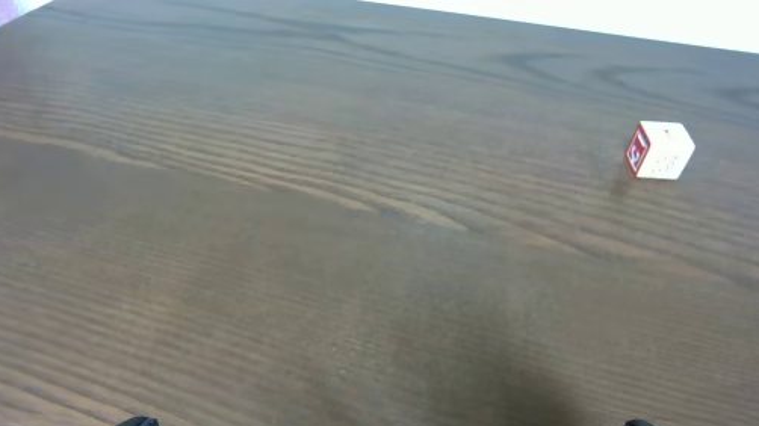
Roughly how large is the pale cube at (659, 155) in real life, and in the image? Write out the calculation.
Actual size ~ 4.0 cm
Endpoints: (658, 178), (661, 121)
Size in the image = sqrt((661 - 658)**2 + (178 - 121)**2) = 57 px
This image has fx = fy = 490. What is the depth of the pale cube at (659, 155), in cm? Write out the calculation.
Distance from the camera = focal length * actual size / size in the image = 490 * 4.0 / 57 = 34.4 cm
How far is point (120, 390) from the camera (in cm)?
23.2
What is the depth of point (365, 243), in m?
0.301
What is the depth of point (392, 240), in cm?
30.4
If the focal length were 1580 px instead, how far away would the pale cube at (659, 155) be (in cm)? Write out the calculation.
Distance from the camera = focal length * actual size / size in the image = 1580 * 4.0 / 57 = 110.9 cm
